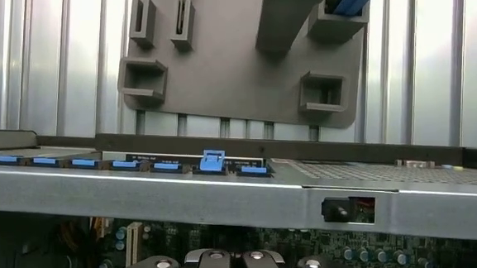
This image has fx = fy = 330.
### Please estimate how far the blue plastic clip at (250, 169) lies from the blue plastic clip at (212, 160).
2.1 cm.

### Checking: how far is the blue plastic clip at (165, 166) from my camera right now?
15.4 cm.

